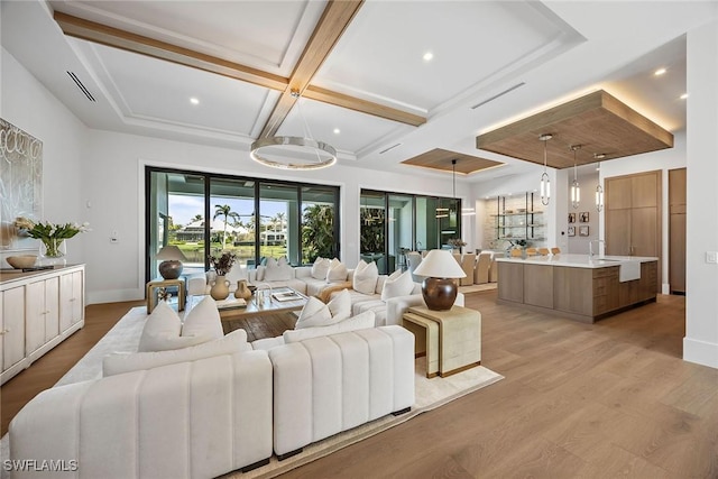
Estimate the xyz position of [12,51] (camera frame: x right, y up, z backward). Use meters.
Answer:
(-3.63, 1.97, -2.97)

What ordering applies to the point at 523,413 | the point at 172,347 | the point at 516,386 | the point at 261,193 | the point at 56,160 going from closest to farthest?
the point at 172,347, the point at 523,413, the point at 516,386, the point at 56,160, the point at 261,193

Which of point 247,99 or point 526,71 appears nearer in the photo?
point 526,71

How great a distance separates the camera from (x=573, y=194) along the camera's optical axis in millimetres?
5141

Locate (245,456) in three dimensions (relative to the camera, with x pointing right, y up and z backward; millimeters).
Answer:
(-611, -1161, -1522)

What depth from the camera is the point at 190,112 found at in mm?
4695

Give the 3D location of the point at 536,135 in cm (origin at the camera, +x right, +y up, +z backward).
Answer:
(301, 177, -480)

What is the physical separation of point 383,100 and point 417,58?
3.36 feet

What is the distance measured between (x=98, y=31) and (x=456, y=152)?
610 centimetres

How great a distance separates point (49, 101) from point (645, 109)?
351 inches

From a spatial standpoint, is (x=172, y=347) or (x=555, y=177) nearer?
(x=172, y=347)

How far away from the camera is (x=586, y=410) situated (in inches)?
83.3

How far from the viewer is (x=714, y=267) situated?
9.10 ft

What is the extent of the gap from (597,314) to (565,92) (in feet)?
10.6

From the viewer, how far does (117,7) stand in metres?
2.58

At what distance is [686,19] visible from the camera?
103 inches

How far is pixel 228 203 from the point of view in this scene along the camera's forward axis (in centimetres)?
639

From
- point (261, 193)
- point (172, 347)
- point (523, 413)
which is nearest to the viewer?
point (172, 347)

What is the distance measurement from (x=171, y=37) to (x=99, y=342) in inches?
138

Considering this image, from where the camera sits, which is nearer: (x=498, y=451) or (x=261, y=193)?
(x=498, y=451)

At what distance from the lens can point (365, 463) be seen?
1.63 m

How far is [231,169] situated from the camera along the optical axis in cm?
627

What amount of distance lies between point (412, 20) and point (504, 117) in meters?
2.63
